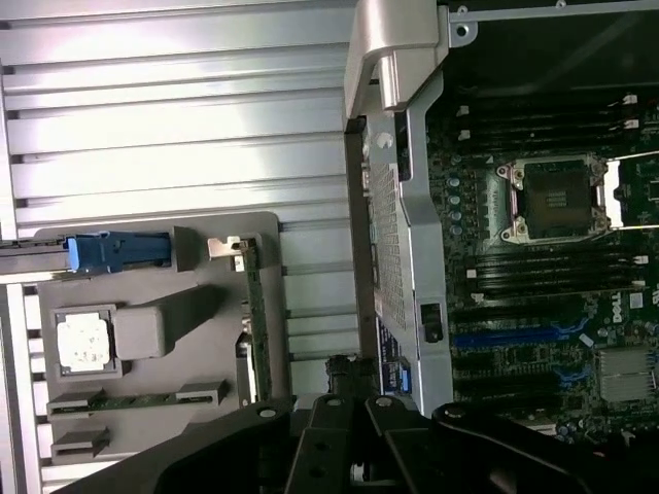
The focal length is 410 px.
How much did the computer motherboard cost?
Can't tell from a photo.
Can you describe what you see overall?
An open computer chassis with a green motherboard is on the right, showing an empty-looking processor socket and several slots. On the left, a grey fixture holding a few computer parts sits on a ribbed silver metal surface. Black gripper parts are visible at the bottom edge.
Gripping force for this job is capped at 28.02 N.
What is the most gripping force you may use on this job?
I may use at most 28.02 N of gripping force.
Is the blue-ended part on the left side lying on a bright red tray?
No, the tray under it is grey, not bright red.
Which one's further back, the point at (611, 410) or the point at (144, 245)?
the point at (611, 410)
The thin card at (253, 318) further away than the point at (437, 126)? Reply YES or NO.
NO
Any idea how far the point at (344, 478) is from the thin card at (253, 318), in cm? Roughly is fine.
22cm
